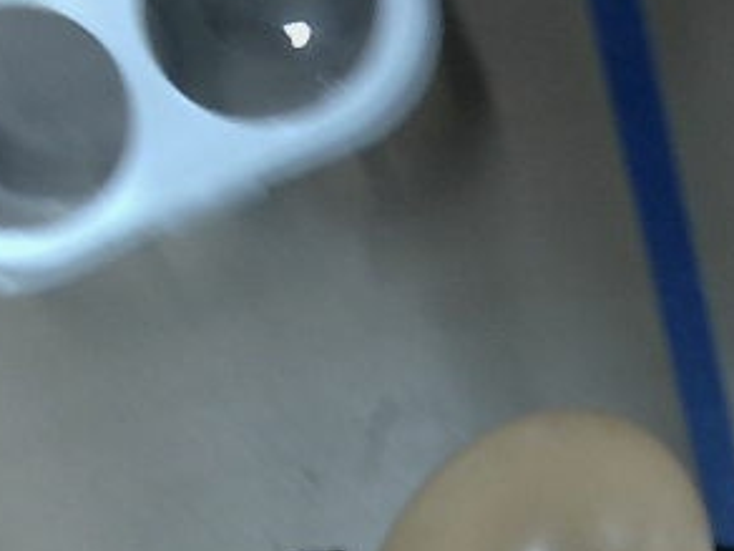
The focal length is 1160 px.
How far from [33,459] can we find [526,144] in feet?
0.411

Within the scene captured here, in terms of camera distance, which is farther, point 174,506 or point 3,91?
point 174,506

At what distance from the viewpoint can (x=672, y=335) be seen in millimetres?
243

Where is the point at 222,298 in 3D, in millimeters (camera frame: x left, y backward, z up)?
(30, -242, -5)

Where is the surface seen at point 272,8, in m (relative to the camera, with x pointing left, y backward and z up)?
(0.018, -0.219, 0.050)

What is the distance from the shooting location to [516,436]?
0.459ft

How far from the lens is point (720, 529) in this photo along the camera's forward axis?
26.1 cm

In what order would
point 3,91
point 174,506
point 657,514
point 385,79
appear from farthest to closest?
point 174,506 → point 3,91 → point 385,79 → point 657,514

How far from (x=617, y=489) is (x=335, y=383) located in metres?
0.122

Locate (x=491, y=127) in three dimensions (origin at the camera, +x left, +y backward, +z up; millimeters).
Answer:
(-25, -228, 29)

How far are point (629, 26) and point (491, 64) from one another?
2.7 cm

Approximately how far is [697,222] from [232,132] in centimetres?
9.8

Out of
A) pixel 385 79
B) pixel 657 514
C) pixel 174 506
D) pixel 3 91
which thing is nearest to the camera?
pixel 657 514

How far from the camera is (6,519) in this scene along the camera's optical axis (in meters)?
0.261

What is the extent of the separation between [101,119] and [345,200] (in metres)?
0.050

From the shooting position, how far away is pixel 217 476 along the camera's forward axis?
0.843 ft

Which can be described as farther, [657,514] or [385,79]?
[385,79]

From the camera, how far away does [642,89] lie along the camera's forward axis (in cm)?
22.4

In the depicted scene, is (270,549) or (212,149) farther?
(270,549)

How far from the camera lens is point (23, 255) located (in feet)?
0.704

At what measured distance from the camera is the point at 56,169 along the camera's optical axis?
23.1 centimetres

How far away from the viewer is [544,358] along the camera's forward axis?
0.245 meters

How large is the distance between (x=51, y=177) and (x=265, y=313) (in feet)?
0.165
